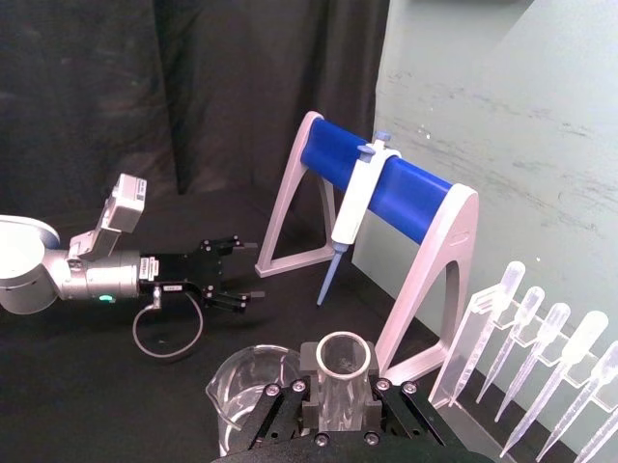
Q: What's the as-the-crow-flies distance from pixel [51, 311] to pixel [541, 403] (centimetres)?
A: Somewhere around 61.2 cm.
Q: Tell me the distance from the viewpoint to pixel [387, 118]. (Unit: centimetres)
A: Roughly 94.4 cm from the viewpoint.
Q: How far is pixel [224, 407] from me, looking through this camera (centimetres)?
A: Its depth is about 37.1 cm.
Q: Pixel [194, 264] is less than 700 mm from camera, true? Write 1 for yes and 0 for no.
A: 1
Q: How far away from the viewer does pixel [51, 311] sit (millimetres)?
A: Pixel [51, 311] sits about 539 mm away.
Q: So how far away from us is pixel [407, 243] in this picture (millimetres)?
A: I'd estimate 991 mm.
